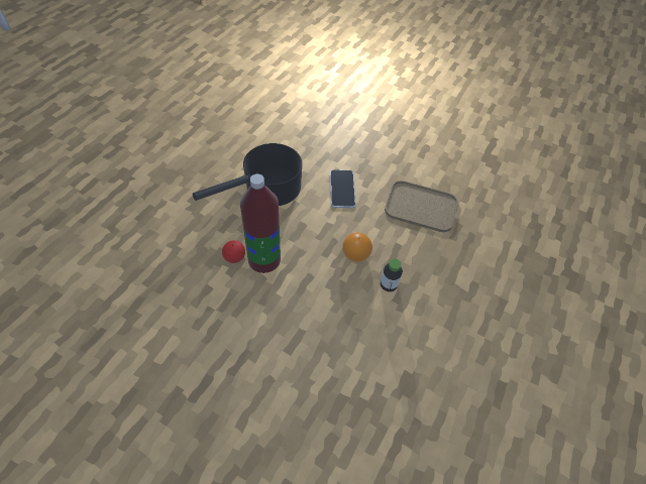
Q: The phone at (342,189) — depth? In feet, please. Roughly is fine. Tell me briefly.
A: Roughly 5 feet.
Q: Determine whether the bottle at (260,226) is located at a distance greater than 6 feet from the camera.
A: no
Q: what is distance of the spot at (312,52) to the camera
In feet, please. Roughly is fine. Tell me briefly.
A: Looks like 6 feet.
